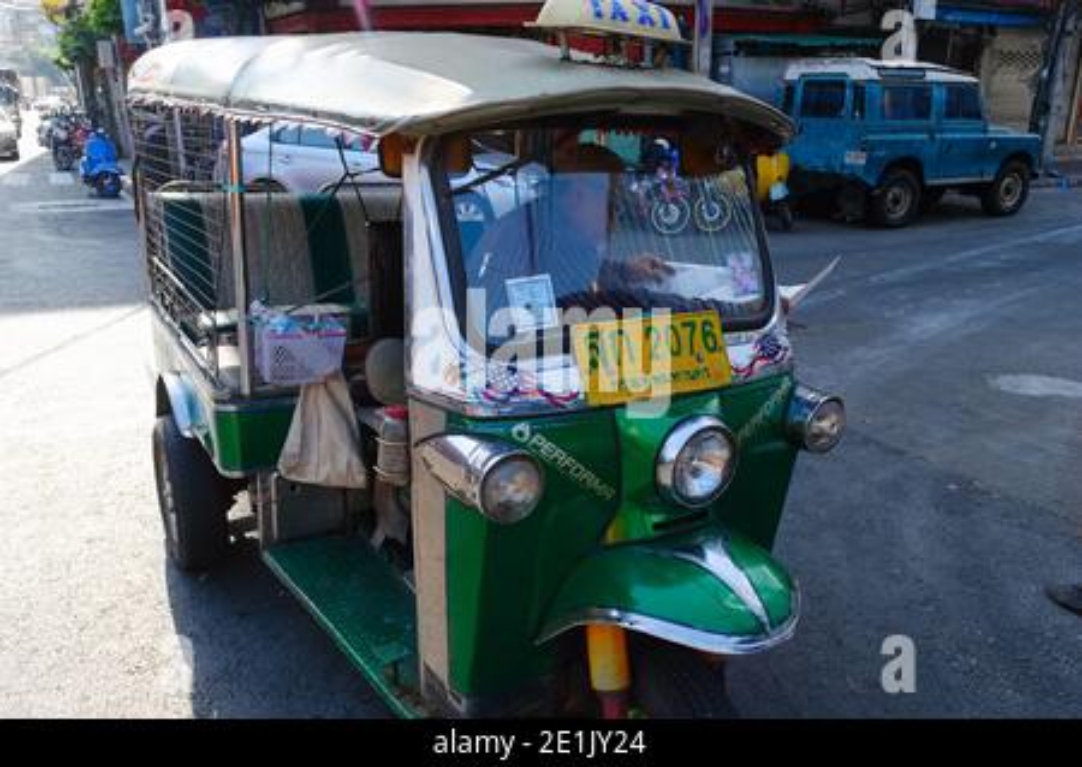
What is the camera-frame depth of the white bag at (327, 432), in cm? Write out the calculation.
Edge pixels: (338, 373), (337, 488)
Real span parallel to the image plane ≈ 38.2 cm
Span in pixels = sqrt((338 - 337)^2 + (488 - 373)^2) = 115 px
Focal length ≈ 960 px
Distance = focal length * real span / span in pixels = 960 * 38.2 / 115 = 318.9 cm
